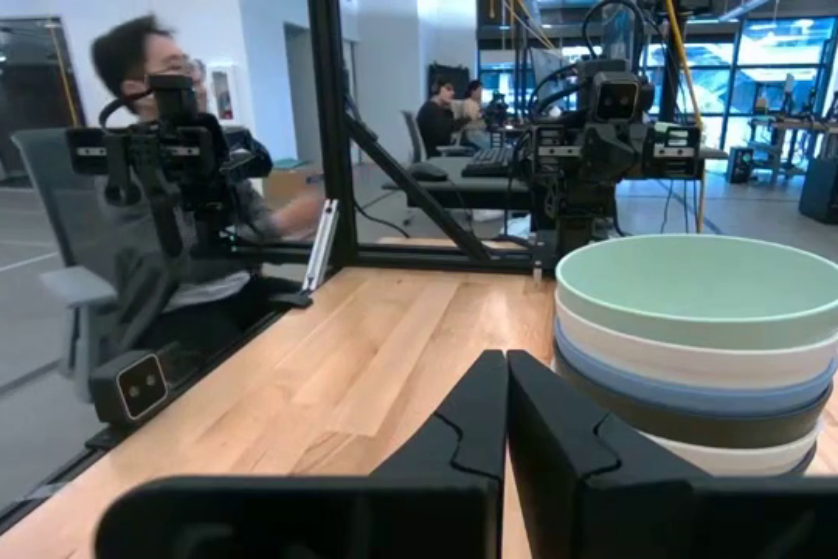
Compared with the jaws, is the pale mint green bowl at pixel x=713, y=292 on the left or the right? right
Compared with the jaws, is the white bowl at pixel x=703, y=367 on the left or the right? right
Compared with the jaws, is the blue bowl at pixel x=723, y=402 on the left or the right? right
